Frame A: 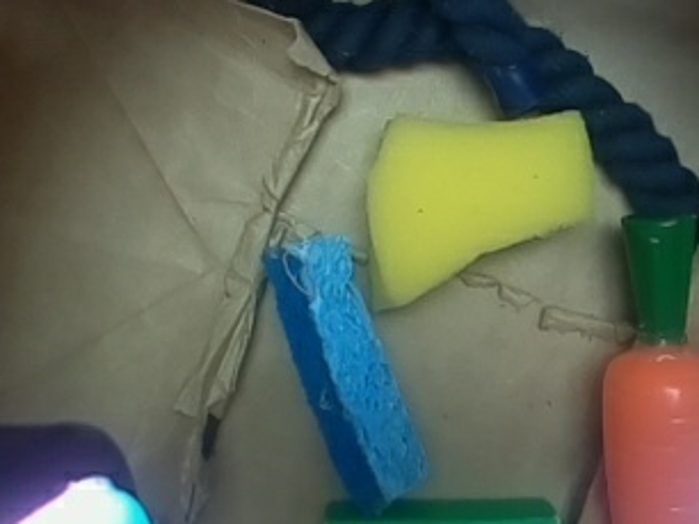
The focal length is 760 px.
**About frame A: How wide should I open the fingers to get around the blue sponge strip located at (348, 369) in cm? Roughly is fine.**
About 2 centimeters

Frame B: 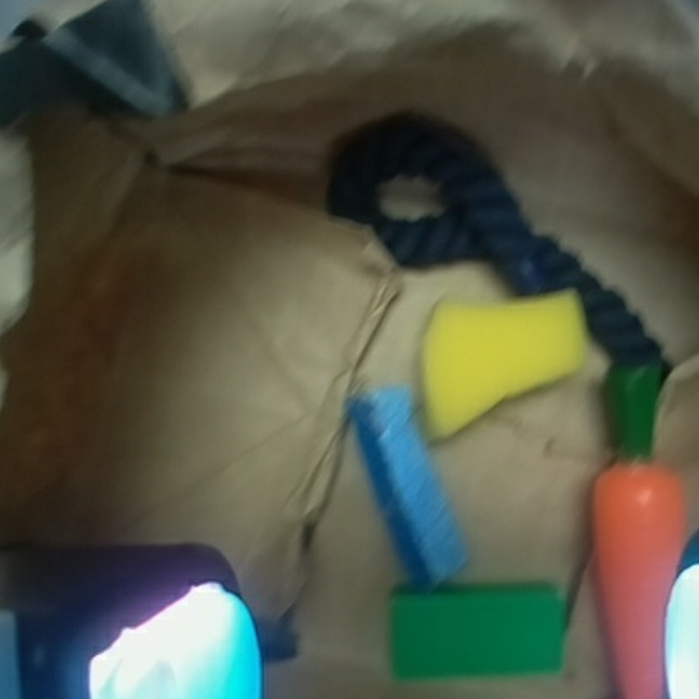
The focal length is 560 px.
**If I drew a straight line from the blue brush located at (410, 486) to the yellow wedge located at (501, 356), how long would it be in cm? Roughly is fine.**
About 5 centimeters

